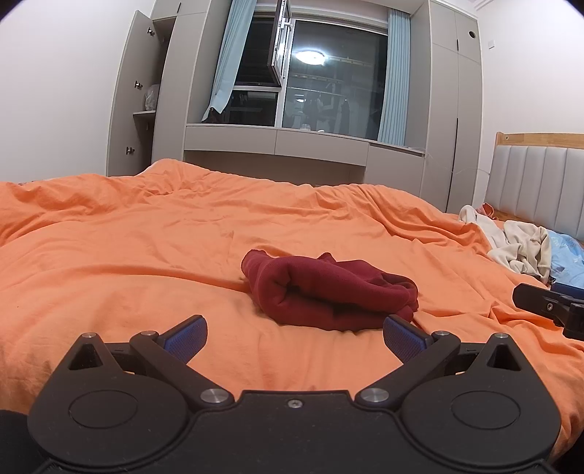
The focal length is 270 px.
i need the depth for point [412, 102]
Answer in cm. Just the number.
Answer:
202.6
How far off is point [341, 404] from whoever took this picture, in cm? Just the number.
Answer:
5.7
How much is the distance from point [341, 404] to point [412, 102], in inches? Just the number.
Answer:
102.8
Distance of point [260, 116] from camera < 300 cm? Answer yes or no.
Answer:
yes
